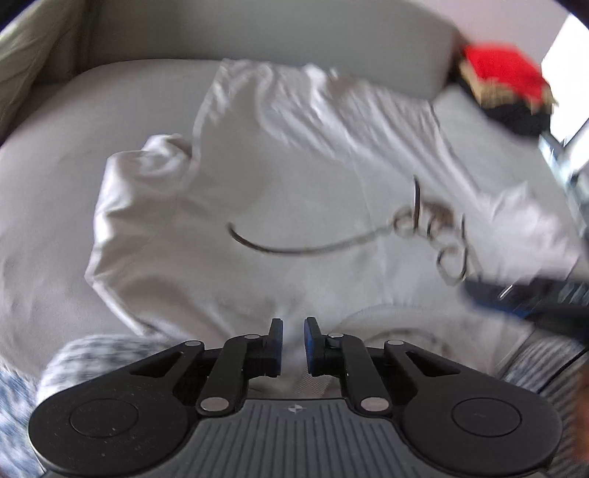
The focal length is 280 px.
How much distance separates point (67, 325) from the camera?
140mm

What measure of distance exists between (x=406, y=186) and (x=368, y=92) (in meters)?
0.276

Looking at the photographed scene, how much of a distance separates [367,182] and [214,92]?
263 mm

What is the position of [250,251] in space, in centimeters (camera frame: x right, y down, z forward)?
(-3.5, -0.4, 20.8)

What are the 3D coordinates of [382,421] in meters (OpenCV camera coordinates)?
(0.019, 0.037, 0.052)

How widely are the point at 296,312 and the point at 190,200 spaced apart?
0.131 meters

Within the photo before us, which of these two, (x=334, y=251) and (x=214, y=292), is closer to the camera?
(x=214, y=292)

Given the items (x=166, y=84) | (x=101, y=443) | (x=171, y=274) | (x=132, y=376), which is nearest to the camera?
(x=101, y=443)

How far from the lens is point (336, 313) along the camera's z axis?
19.0 cm

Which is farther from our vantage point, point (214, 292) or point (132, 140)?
point (132, 140)

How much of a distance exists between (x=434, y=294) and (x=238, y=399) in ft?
0.693

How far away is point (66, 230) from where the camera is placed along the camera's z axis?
0.181m

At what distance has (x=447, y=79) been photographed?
0.489 m

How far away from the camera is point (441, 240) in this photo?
0.269 m

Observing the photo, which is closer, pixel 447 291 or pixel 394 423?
pixel 394 423

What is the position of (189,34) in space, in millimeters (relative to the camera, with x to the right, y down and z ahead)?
(-229, -478, 413)

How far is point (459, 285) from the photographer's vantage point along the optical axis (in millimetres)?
235

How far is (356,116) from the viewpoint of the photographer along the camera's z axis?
1.273ft

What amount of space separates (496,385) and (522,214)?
1.275ft

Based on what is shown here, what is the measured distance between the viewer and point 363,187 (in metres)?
0.289

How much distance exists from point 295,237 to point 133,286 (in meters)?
0.131

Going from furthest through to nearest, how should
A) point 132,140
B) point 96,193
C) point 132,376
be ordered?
1. point 132,140
2. point 96,193
3. point 132,376

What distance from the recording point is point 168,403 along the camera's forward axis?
2.21 inches
